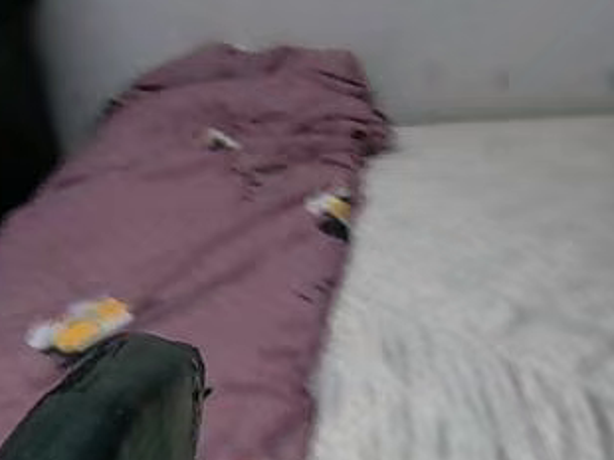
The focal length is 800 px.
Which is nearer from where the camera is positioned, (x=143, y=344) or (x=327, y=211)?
(x=143, y=344)

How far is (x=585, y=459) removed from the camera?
53.9cm

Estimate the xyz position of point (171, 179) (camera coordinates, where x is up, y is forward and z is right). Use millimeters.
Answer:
(62, 1059, -171)

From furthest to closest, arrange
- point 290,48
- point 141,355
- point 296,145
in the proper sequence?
point 290,48
point 296,145
point 141,355

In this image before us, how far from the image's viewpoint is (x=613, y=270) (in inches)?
30.86

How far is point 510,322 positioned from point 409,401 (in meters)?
0.149

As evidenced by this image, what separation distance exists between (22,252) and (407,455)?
1.850ft

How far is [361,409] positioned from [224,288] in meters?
0.230

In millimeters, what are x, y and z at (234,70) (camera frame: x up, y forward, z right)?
(245, 1296, -109)

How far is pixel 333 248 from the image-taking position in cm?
88.2

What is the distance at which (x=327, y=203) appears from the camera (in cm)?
96.6

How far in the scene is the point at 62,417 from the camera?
7.3 cm

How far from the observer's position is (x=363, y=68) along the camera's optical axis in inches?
52.47

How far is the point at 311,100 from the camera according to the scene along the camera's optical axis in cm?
120.6

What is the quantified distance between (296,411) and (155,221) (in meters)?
0.416

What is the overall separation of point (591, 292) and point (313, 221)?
1.064ft

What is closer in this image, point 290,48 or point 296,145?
point 296,145

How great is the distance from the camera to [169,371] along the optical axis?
0.087 meters

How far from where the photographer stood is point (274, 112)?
1194 mm

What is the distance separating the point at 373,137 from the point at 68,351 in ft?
1.942

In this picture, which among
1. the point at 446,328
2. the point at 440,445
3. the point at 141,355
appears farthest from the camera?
the point at 446,328

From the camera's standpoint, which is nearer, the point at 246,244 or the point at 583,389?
the point at 583,389

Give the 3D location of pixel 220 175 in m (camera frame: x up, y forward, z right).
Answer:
(0.067, 1.056, -0.108)
